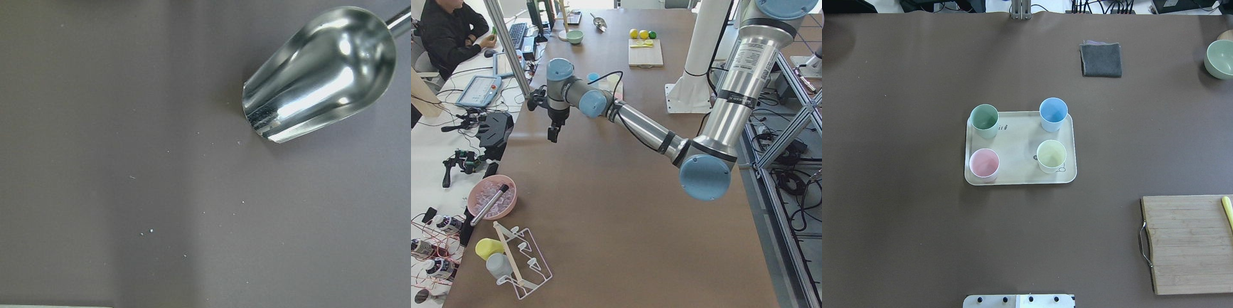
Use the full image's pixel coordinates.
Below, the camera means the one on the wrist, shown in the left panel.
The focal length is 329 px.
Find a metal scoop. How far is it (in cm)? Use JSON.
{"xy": [319, 70], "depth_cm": 31.2}
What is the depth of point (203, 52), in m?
0.344
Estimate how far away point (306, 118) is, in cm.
32.2
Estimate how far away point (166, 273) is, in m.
0.355
